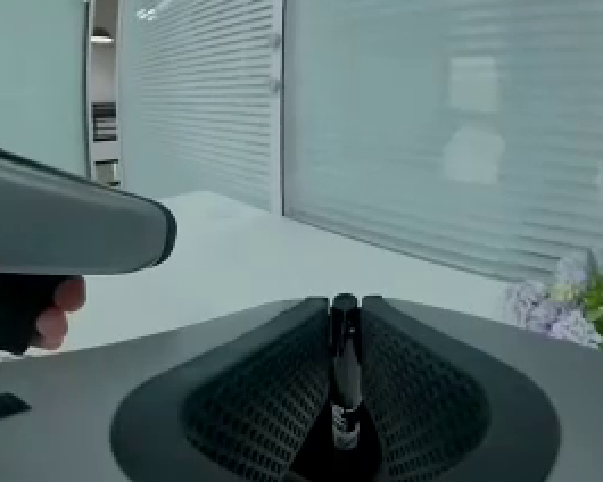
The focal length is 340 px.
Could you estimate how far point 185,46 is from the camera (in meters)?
0.88

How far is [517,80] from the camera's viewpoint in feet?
1.16

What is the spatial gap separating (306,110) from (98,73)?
1997 mm

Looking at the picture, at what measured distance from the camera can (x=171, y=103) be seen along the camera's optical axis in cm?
100.1

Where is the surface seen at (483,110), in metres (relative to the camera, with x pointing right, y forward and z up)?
(0.248, 0.401, 0.167)

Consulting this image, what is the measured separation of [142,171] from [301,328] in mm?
1364

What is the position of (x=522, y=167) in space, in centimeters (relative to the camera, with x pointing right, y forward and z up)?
(29.2, 39.3, 8.3)

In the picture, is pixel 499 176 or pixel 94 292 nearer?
pixel 499 176

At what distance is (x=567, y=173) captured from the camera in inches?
13.93

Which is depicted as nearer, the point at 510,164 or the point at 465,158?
the point at 510,164

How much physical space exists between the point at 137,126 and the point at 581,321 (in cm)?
140.9

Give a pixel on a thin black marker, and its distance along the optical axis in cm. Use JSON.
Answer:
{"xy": [342, 369], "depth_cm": 11.9}

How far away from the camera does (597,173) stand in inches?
12.92

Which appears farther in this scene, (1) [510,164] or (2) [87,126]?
(2) [87,126]

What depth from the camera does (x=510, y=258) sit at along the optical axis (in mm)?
447

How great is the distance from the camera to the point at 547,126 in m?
0.35

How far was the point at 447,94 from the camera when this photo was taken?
0.43 meters

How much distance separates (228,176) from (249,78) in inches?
10.07
